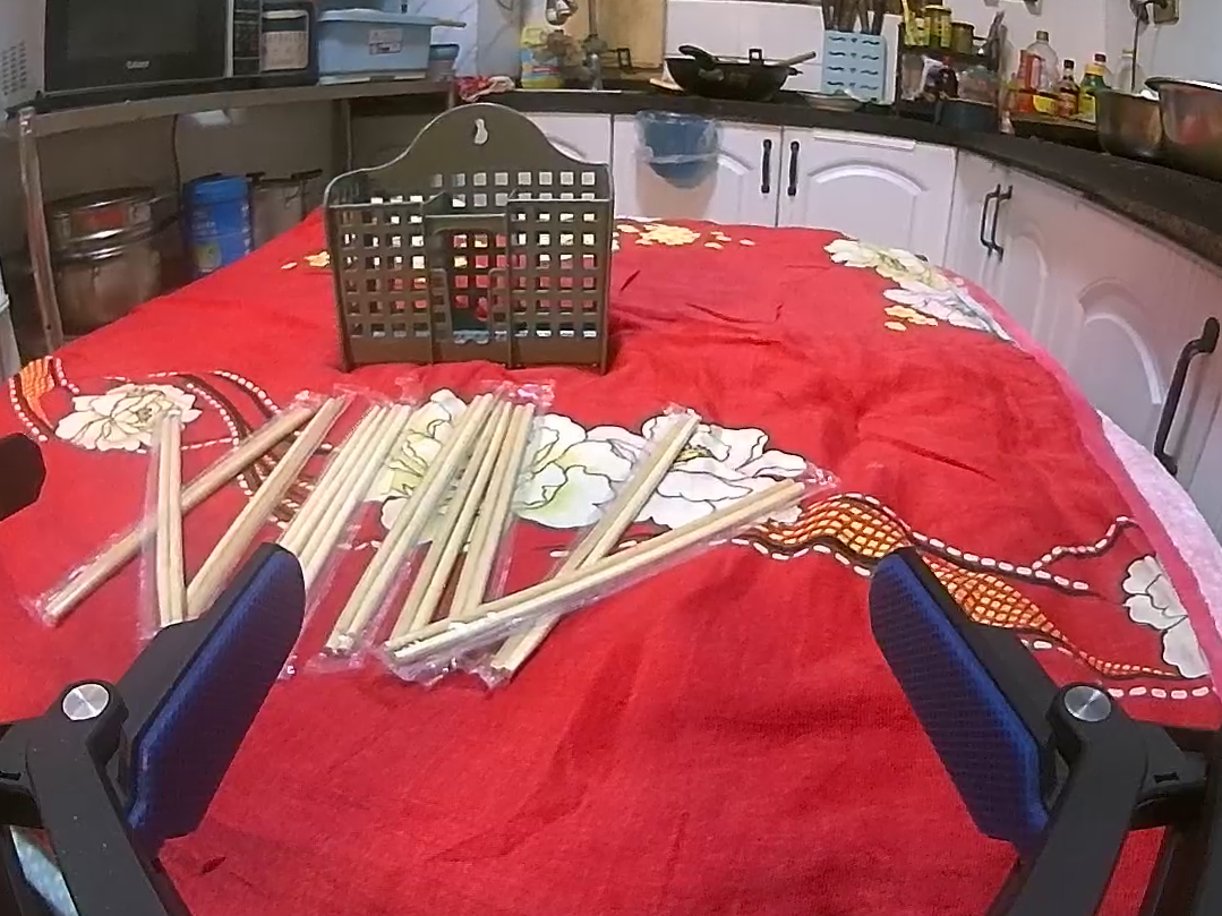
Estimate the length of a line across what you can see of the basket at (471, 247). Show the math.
True size ≈ 17.5 cm
Edges: (327, 236), (612, 236)
Apparent size = 612 − 327 = 285 px
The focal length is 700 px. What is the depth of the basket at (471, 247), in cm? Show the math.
Distance = focal length × true size ÷ apparent size = 700 × 17.5 ÷ 285 = 43.0 cm
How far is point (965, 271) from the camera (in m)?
1.243
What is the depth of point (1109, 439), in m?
0.360
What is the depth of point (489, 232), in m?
0.407
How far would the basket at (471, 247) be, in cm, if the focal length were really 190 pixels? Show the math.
Distance = focal length × true size ÷ apparent size = 190 × 17.5 ÷ 285 = 11.7 cm
